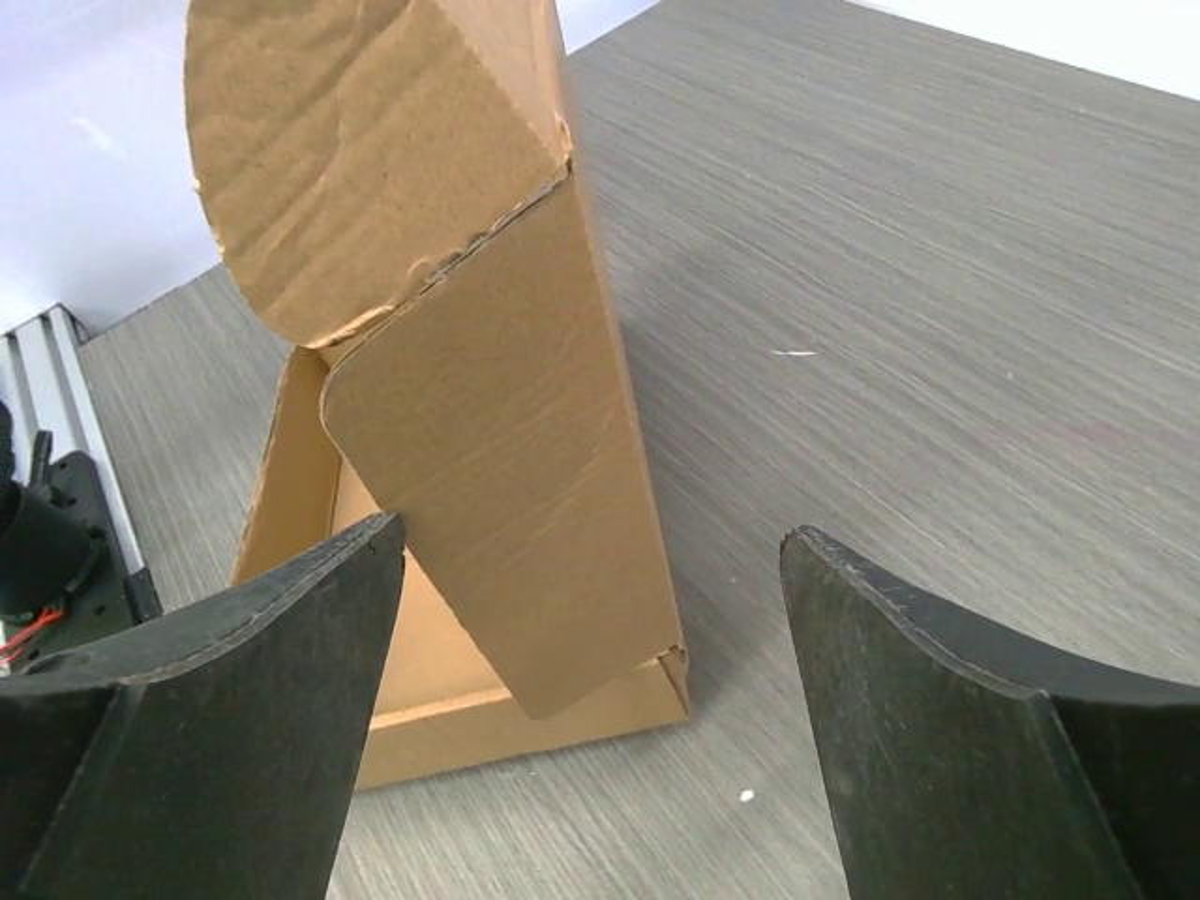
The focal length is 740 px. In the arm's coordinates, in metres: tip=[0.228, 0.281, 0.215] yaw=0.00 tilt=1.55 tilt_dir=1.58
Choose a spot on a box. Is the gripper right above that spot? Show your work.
Box: at (389, 179)
Spot straight below the gripper: (701, 787)
Gap right in the image ≈ -0.013 m
Gap up in the image ≈ 0.020 m
Image right, in the arm's axes = (cos(yaw), sin(yaw)) = (cos(0.00), sin(0.00)) = (1.000, 0.000)
Image up, in the arm's axes = (-sin(yaw), cos(yaw)) = (0.000, 1.000)
Move = gap right · image right + gap up · image up = -0.013 · (1.000, 0.000) + 0.020 · (0.000, 1.000) = (-0.013, 0.020) m
Target = tip + move = (0.228, 0.281) + (-0.013, 0.020) = (0.215, 0.301) m
Distance to move = √((-0.013)² + 0.020²) = 0.024 m
Lined up (within 0.02 m)? 0.024 ≥ 0.02, so no
